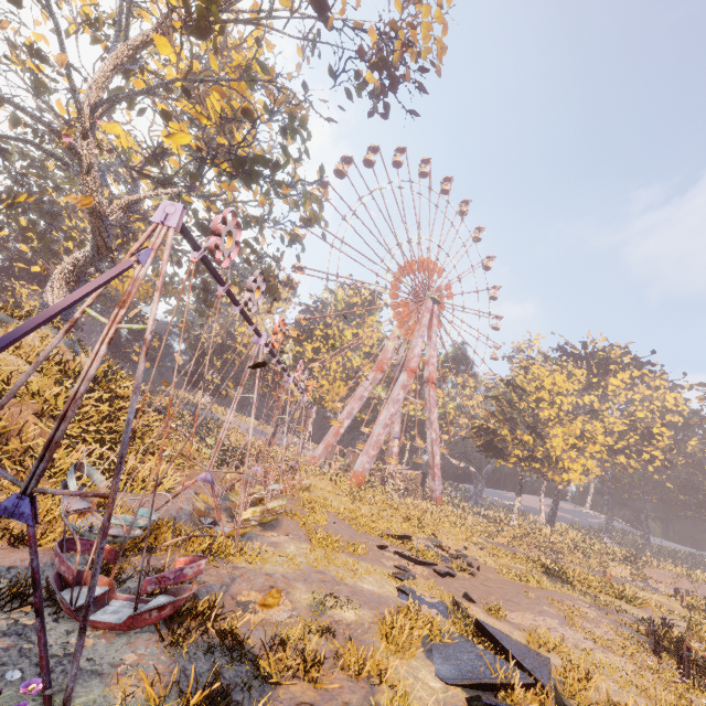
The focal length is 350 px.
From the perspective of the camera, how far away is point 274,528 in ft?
47.2

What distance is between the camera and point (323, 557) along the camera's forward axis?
464 inches

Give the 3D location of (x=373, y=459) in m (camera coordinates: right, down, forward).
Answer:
(2.23, 11.63, 38.56)

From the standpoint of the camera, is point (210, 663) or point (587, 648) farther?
point (587, 648)

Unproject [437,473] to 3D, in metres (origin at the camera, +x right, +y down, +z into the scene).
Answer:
(10.88, 15.58, 45.53)

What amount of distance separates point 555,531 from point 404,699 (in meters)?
52.9

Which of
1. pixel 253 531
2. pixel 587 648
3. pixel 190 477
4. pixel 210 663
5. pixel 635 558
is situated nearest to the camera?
pixel 210 663

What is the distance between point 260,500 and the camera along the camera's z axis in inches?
713

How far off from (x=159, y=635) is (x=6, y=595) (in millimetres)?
2619

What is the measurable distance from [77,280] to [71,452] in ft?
49.9

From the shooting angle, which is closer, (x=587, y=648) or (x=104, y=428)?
(x=587, y=648)

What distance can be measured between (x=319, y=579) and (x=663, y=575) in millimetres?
49203

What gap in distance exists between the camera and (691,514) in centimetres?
5712

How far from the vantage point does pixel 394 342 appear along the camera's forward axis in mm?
46375

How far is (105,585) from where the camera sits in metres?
6.00

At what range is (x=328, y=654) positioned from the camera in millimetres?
6285

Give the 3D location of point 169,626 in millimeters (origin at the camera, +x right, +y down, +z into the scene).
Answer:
(-3095, 4601, 5949)

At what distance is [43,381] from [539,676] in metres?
16.3

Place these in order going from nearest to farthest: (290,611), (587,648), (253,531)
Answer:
(290,611), (587,648), (253,531)

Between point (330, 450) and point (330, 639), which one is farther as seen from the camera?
point (330, 450)

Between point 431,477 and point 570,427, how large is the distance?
17754 millimetres

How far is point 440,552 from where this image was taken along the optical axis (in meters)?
18.1

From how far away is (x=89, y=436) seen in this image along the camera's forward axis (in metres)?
12.3
